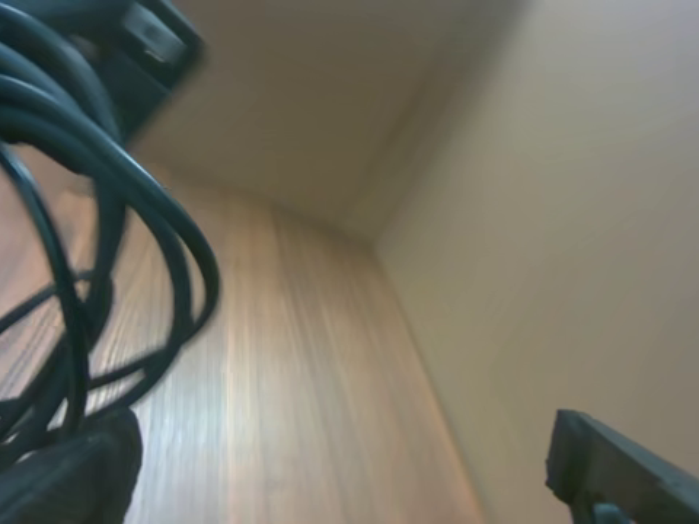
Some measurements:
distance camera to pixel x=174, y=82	7 inches
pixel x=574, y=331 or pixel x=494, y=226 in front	Pixel x=574, y=331
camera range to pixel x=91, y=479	3 inches
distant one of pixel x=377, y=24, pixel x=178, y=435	Pixel x=377, y=24
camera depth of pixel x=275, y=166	40 inches
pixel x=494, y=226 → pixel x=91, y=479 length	32 inches
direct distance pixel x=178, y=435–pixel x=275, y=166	25 inches
